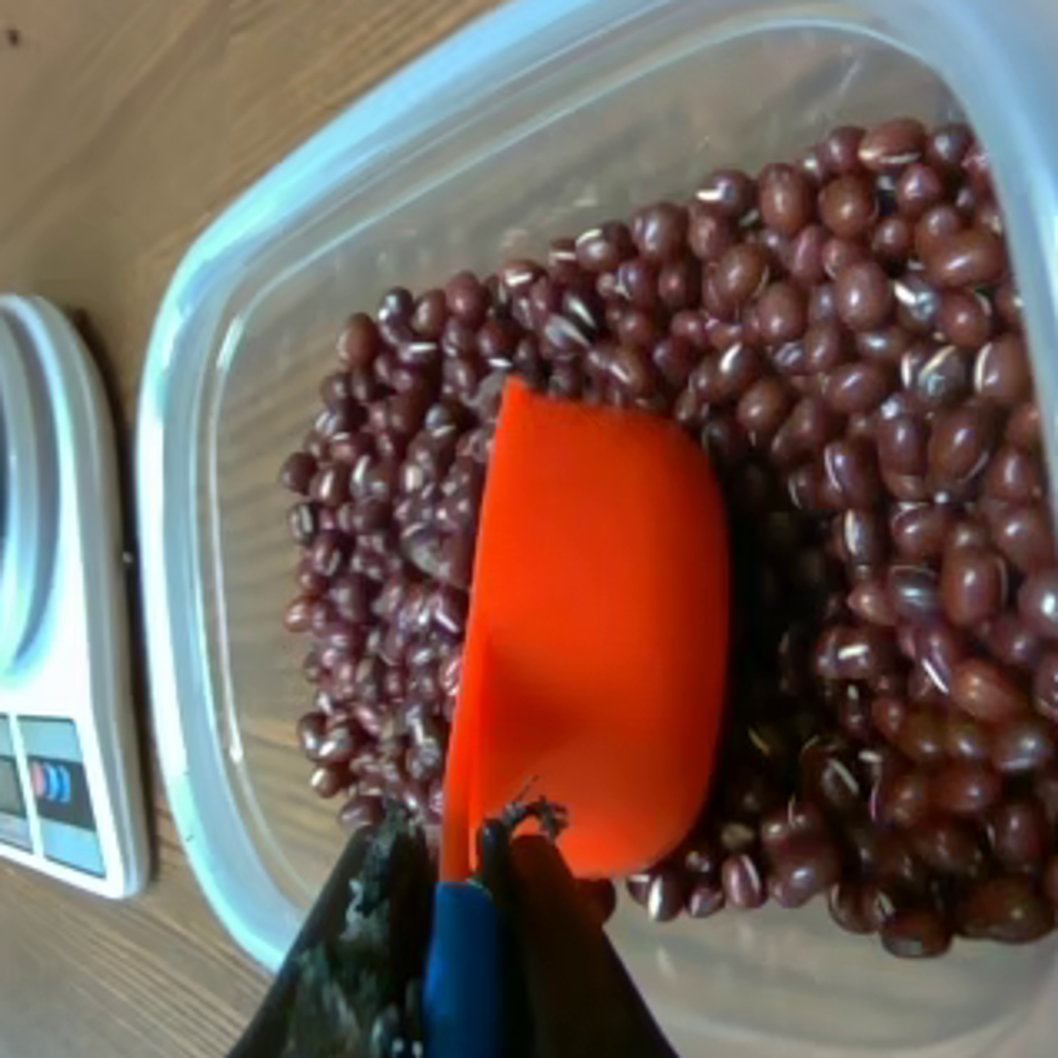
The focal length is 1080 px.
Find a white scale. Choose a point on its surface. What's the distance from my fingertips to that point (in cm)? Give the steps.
Where the fingertips would meet: pixel (484, 886), depth ≈ 9.5 cm
White scale: pixel (41, 663), depth ≈ 38.3 cm
Ahead = object depth − fingertip depth = 38.3 − 9.5 = 28.8 cm
Right of the fingertips ≈ -15.8 cm
Down from the fingertips ≈ 2.7 cm
Distance = √(ahead² + right² + down²) = √(28.8² + (-15.8)² + 2.7²) = 33.0 cm
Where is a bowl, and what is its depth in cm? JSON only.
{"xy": [773, 18], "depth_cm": 10.1}
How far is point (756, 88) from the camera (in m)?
0.117
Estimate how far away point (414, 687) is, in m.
0.162
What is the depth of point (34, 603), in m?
0.370
